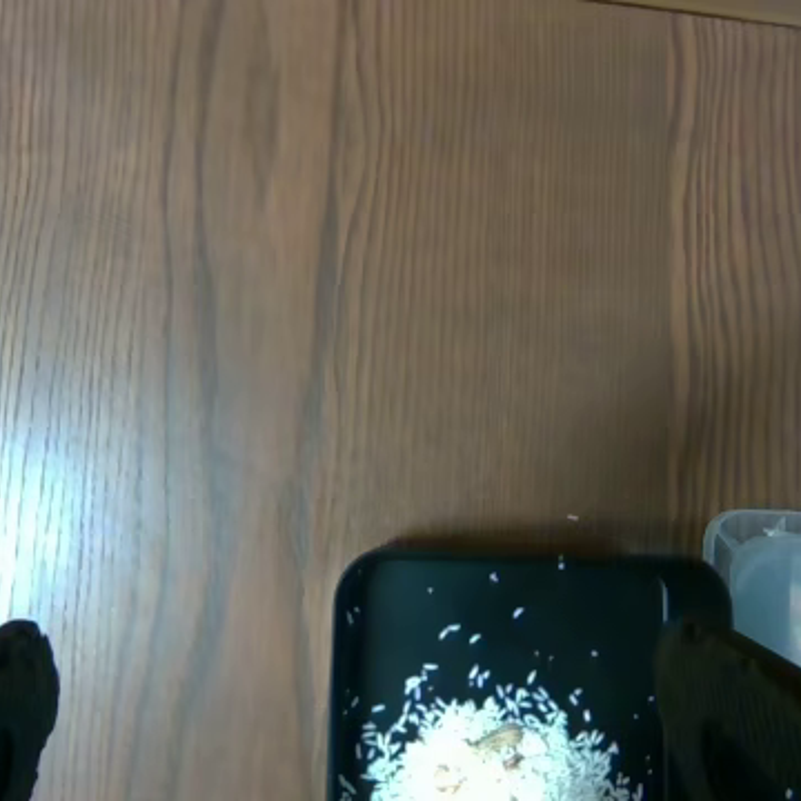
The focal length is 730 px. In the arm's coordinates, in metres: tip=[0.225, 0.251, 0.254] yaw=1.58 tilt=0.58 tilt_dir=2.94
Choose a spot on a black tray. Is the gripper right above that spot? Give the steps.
Black tray: at (599, 604)
Spot straight below the gripper: (271, 528)
Error right in the picture: about 0.168 m
Error up in the picture: about -0.038 m
Picture right, in the arm's axes = (cos(yaw), sin(yaw)) = (cos(1.58), sin(1.58)) = (-0.009, 1.000)
Picture up, in the arm's axes = (-sin(yaw), cos(yaw)) = (-1.000, -0.009)
Move = error right * picture right + error up * picture up = 0.168 * (-0.009, 1.000) + (-0.038) * (-1.000, -0.009) = (0.036, 0.168) m
Target = tip + move = (0.225, 0.251) + (0.036, 0.168) = (0.261, 0.419) m
Distance to move = sqrt(0.036^2 + 0.168^2) = 0.172 m
Lined up (within 0.02 m)? 0.172 >= 0.02, so no
